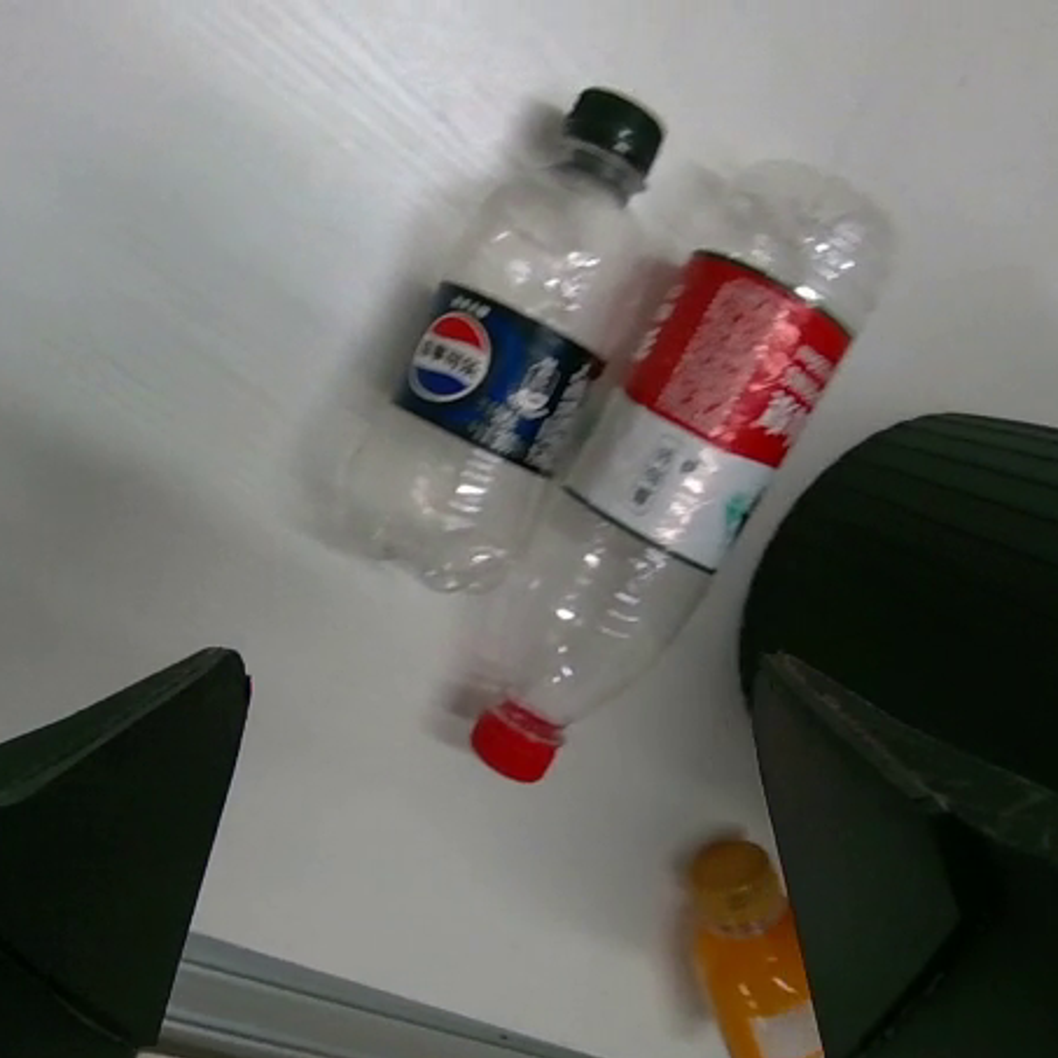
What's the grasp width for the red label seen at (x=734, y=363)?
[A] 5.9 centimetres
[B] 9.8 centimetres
[A]
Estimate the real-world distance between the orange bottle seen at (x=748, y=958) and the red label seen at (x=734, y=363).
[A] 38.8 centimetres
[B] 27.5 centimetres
[B]
